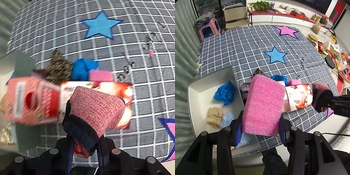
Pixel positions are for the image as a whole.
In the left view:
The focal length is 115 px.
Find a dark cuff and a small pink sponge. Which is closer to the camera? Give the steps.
Dark cuff: at (80, 129), depth ≈ 9.0 cm
Small pink sponge: at (100, 76), depth ≈ 22.4 cm
Comparison: 9.0 < 22.4
Closer: dark cuff
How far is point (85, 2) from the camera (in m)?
0.325
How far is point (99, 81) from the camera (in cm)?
22.8
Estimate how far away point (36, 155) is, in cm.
31.4
